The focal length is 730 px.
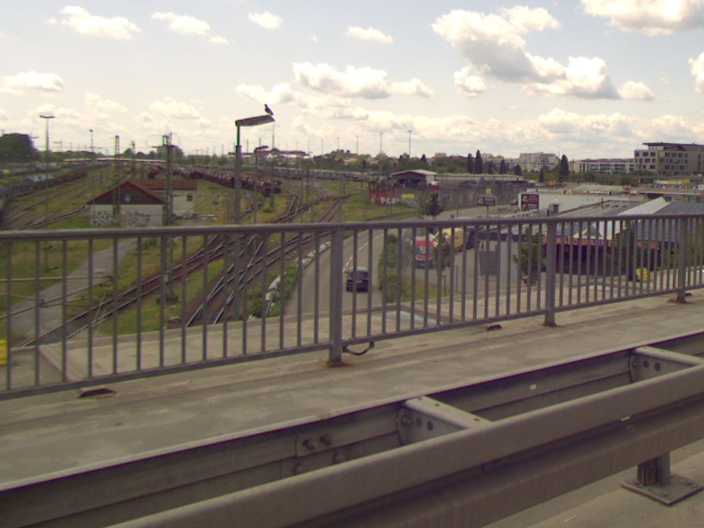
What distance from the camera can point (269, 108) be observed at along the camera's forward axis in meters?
16.0

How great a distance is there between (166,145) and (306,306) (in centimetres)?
1411

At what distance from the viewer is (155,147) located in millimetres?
50665

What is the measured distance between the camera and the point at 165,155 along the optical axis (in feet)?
170

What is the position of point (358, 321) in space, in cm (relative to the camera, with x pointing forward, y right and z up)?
(4616, 53, -338)

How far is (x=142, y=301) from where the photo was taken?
54.7 m

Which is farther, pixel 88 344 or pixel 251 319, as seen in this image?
pixel 251 319

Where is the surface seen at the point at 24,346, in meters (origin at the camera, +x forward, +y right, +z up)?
(41.27, -16.66, -3.96)

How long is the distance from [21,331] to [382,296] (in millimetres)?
22473

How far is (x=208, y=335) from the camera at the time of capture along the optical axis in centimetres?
4327

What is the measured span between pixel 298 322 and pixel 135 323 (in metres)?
9.69

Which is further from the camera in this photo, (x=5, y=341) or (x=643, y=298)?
(x=5, y=341)

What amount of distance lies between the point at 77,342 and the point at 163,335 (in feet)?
14.0

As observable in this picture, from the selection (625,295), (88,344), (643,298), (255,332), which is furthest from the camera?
(88,344)

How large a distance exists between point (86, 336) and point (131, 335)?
2424mm

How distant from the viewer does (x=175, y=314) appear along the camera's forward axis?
163ft

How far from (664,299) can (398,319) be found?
38.7m

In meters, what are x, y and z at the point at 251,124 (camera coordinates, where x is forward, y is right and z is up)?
(15.88, -2.12, 2.87)

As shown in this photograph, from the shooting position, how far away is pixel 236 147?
52.0 feet

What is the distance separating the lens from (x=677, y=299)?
8050mm

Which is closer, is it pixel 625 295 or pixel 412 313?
pixel 625 295

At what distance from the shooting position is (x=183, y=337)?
1706 inches

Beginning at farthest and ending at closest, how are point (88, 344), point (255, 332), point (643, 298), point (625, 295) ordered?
point (88, 344) > point (255, 332) > point (643, 298) > point (625, 295)
